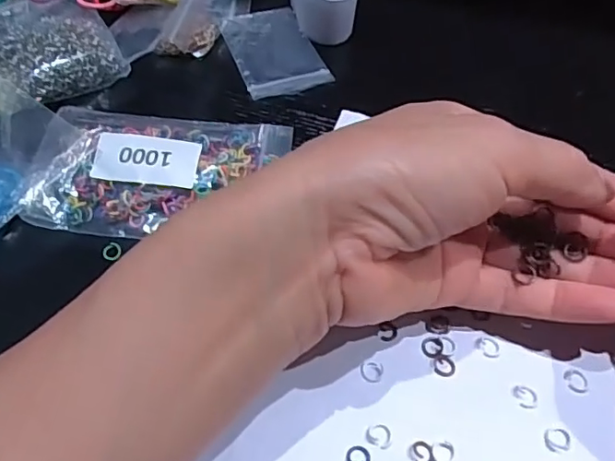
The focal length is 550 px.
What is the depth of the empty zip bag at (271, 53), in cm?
32.7
